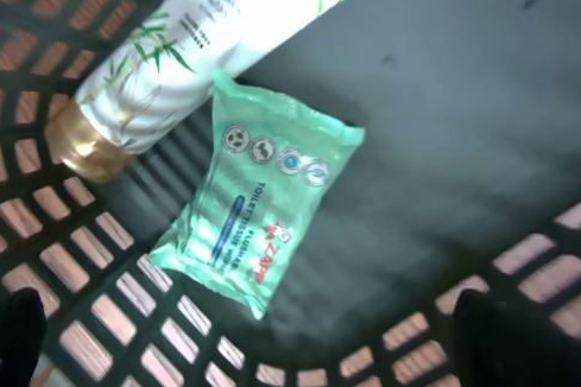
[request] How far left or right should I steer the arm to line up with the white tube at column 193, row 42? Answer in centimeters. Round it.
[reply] Something like 2 centimeters left.
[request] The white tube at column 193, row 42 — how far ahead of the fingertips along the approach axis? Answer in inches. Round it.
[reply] 5 inches.
